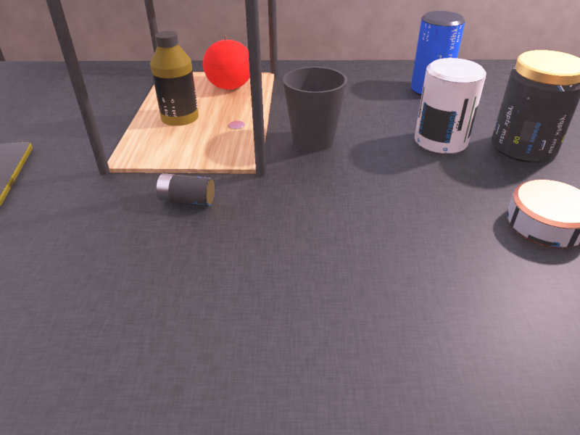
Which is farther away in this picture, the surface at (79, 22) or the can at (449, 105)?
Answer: The surface at (79, 22)
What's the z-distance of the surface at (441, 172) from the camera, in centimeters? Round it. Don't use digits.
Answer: Sixty-two centimetres
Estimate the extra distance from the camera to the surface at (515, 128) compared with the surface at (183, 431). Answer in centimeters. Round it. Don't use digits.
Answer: Twenty-six centimetres
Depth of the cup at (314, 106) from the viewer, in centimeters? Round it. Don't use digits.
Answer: Sixty-one centimetres
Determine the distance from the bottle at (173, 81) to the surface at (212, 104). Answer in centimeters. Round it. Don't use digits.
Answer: Eleven centimetres
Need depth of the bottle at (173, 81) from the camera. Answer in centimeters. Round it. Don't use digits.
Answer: Sixty-seven centimetres
